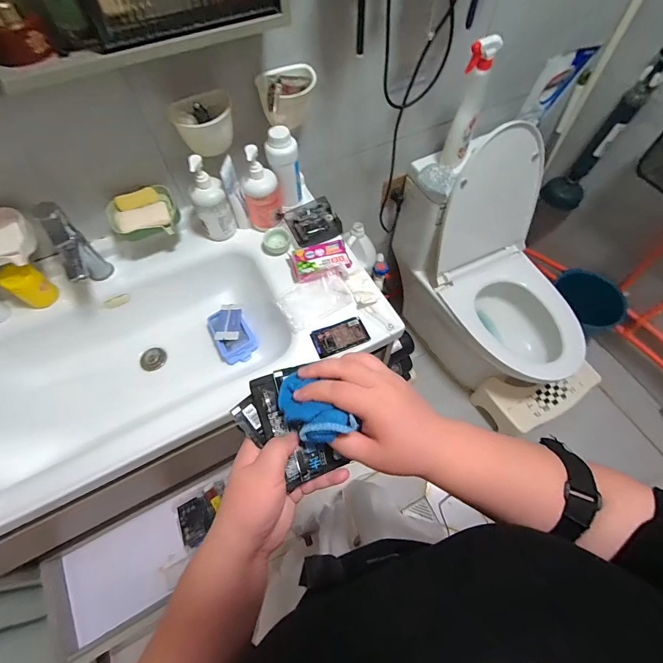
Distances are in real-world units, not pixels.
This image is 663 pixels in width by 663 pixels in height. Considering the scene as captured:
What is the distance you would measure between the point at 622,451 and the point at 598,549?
5.182 ft

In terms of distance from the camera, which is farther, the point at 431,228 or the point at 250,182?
the point at 431,228

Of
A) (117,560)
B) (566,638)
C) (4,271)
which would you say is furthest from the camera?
(117,560)

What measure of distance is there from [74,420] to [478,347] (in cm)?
109.0

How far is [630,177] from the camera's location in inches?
42.64

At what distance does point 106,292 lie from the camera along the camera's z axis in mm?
784

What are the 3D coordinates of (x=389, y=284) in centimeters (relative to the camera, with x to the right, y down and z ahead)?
(24.4, -19.7, 148.0)

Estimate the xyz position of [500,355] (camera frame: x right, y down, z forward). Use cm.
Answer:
(53.9, 7.5, 112.5)

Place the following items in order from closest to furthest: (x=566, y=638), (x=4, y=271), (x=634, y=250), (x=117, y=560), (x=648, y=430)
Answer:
(x=566, y=638) → (x=4, y=271) → (x=117, y=560) → (x=634, y=250) → (x=648, y=430)

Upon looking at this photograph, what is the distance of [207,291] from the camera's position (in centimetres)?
89.1

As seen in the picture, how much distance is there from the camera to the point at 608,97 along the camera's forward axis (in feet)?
3.51

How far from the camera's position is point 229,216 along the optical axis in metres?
0.78

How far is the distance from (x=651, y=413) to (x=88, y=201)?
202.4cm

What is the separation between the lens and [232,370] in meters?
0.91

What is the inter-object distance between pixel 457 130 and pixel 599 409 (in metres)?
1.32

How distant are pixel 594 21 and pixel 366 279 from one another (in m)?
1.07

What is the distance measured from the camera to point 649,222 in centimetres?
109.4

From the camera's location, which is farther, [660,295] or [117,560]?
[660,295]

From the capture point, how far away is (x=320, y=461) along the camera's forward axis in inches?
12.35

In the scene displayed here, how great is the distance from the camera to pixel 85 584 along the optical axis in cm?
91.6

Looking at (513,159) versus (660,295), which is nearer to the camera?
(513,159)

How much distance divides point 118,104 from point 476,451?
780 millimetres

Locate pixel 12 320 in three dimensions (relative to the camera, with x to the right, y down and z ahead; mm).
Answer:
(-656, -23, 725)
